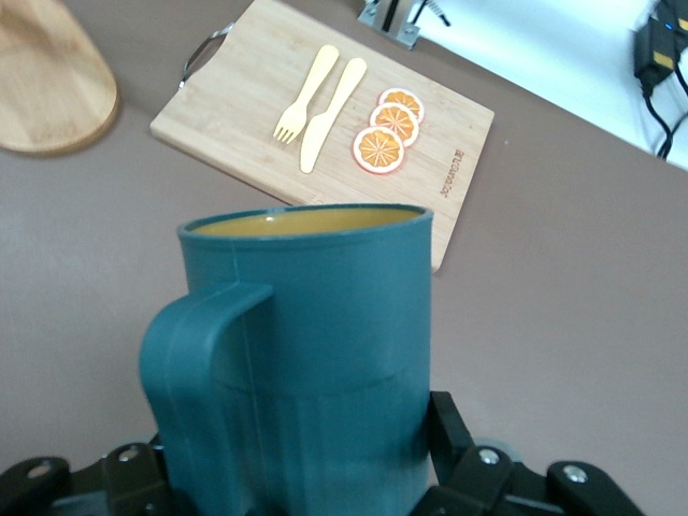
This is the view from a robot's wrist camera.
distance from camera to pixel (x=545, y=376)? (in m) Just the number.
0.426
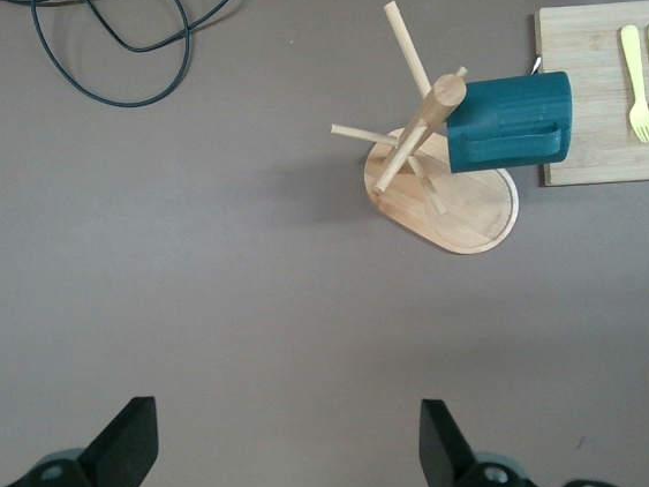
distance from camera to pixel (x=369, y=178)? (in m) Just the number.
0.611
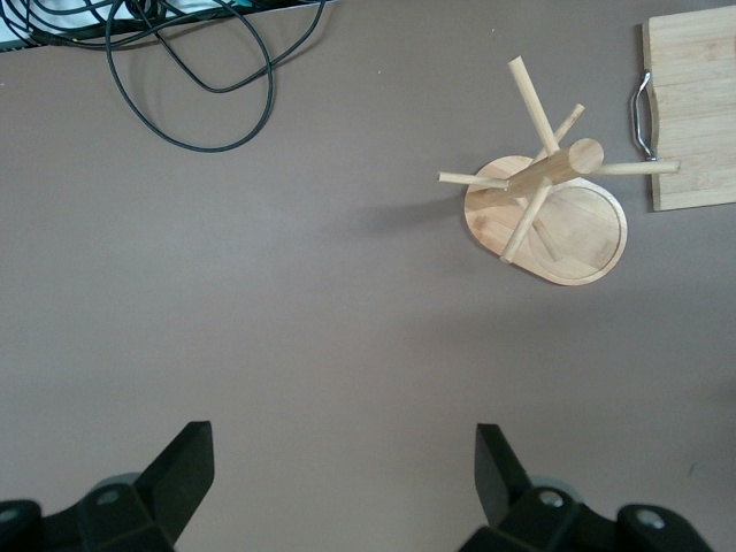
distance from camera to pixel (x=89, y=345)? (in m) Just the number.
0.627
